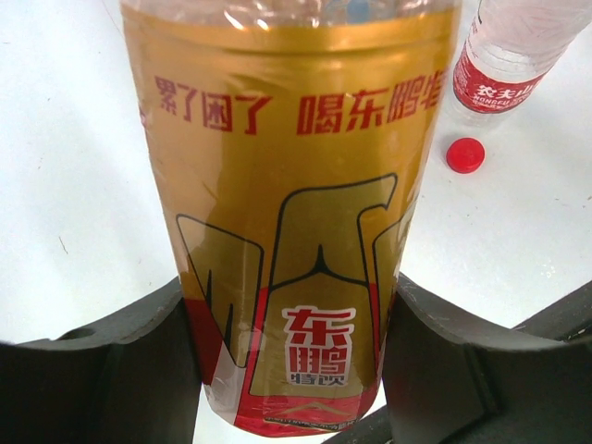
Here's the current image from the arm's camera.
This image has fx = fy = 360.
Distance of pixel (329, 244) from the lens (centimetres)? 7.7 centimetres
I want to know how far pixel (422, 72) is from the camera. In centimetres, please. 6.2 centimetres
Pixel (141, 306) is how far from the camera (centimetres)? 9.6 centimetres
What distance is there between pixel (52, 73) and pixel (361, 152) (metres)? 0.556 metres
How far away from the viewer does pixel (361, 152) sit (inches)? 2.6 inches
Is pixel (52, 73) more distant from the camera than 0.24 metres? yes
